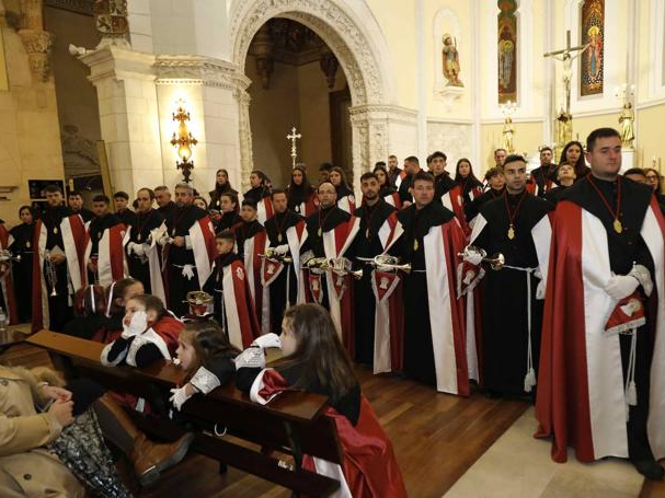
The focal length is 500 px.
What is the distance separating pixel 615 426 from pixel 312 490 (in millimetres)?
1957

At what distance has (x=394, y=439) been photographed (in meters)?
3.59

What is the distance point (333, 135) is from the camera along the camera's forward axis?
17.5 metres

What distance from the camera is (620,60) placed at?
14889 millimetres

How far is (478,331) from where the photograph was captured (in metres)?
4.46

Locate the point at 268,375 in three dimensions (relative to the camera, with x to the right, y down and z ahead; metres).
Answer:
(-0.31, 0.61, 2.42)

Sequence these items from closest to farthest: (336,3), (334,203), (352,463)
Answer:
(352,463)
(334,203)
(336,3)

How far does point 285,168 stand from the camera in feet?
59.3

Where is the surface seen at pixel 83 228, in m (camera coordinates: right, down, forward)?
(-3.48, -0.29, 7.05)

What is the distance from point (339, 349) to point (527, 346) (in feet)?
7.02

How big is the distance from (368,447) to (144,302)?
1781 mm

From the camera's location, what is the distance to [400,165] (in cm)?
1461

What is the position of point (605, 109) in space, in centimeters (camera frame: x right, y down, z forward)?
(834, -425, 1537)

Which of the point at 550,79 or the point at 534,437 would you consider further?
the point at 550,79

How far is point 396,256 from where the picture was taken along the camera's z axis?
15.5 ft

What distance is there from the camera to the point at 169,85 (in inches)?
339

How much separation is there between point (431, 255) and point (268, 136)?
13.9 m

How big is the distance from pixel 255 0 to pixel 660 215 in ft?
30.1

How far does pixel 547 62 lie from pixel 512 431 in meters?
15.7

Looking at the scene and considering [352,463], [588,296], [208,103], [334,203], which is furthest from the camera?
[208,103]

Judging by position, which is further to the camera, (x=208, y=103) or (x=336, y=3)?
(x=336, y=3)

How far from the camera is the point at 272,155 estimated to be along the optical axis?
17533mm

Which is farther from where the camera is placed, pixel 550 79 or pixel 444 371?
pixel 550 79
